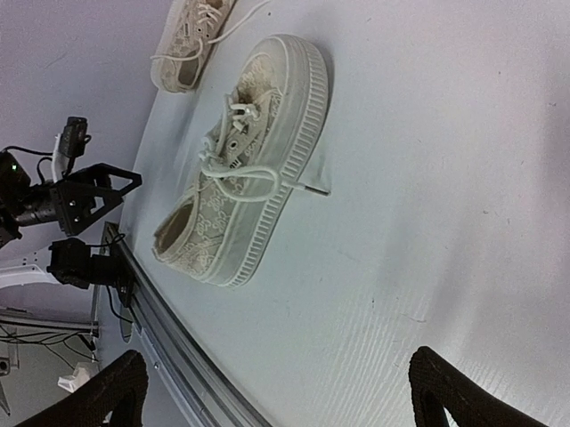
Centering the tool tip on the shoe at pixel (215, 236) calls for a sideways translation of 0.051 meters to the left.
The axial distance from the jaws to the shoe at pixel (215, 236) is 0.141 meters.
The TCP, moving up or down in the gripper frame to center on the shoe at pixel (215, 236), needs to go 0.032 meters down.
